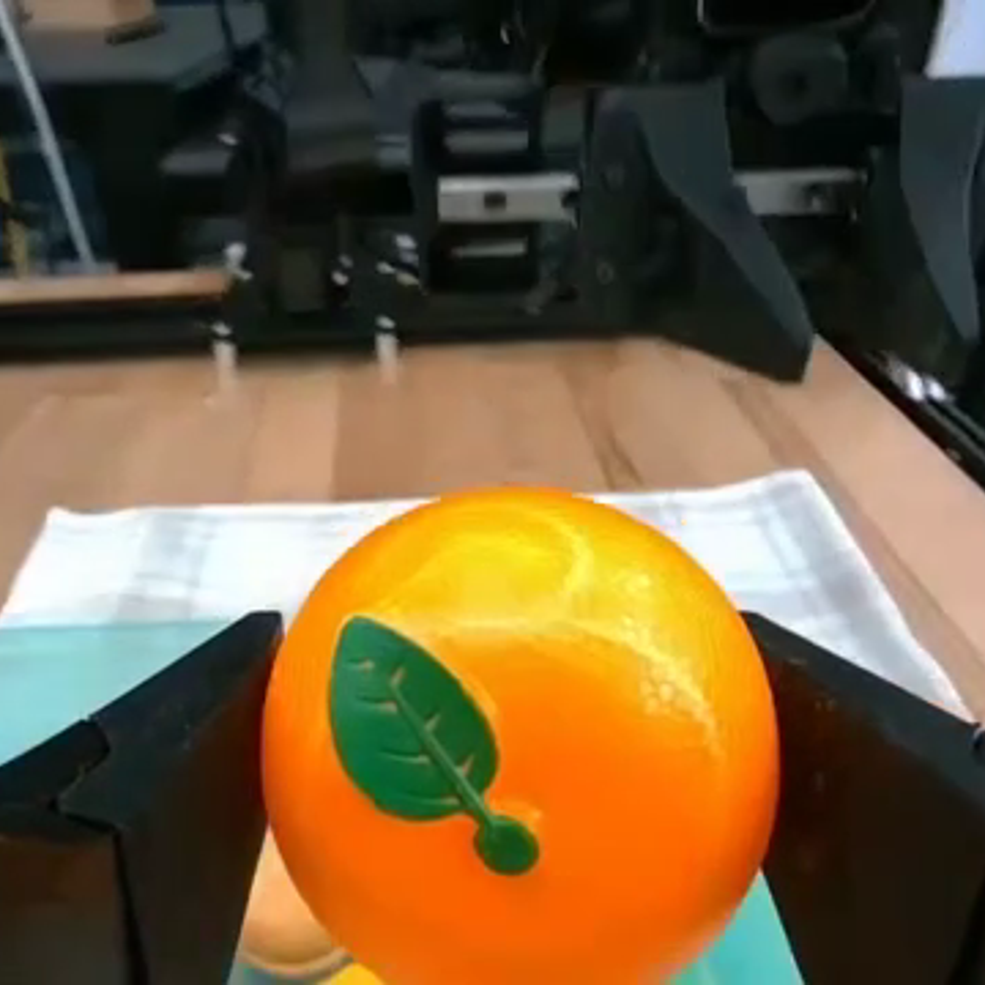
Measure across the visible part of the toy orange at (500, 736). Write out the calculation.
True size ≈ 4.8 cm
Edge pixels: (261, 736), (778, 736)
Size in pixels = 778 − 261 = 517 px
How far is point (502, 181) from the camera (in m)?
0.229
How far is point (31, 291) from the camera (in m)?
0.674
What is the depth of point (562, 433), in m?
0.498
